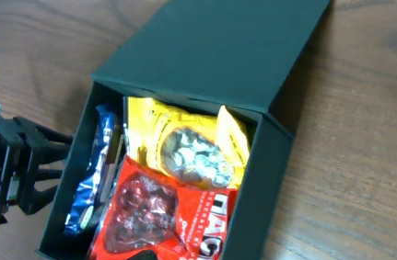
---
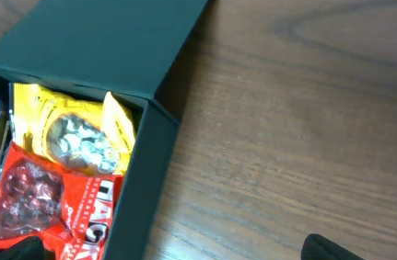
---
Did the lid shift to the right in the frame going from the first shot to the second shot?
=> no
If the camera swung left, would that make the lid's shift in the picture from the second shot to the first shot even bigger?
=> yes
